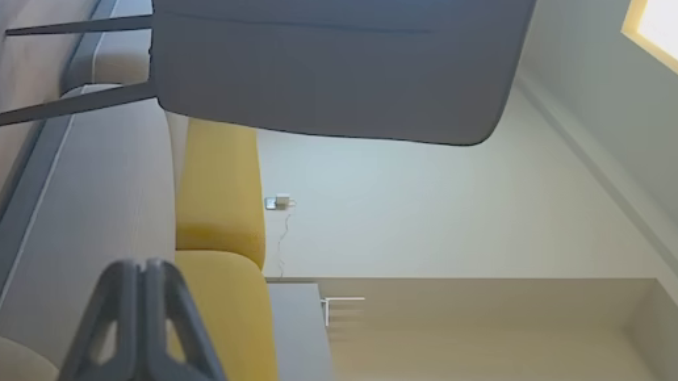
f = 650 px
- which is nearer, the point at column 121, row 164 or the point at column 465, row 367
Reply in plain English.
- Closer: the point at column 121, row 164
- Which one's further back, the point at column 486, row 15 or the point at column 520, row 346? Reply in plain English.
- Looks like the point at column 520, row 346.
- How far away does the point at column 411, row 252 sit from the point where this was shot (meters)? Reply in plain English.
- Somewhere near 2.79 m.
- Tell me the distance from the viewpoint to the point at column 430, row 76. Use meters. Reply in plain English.
- Its depth is about 0.96 m.
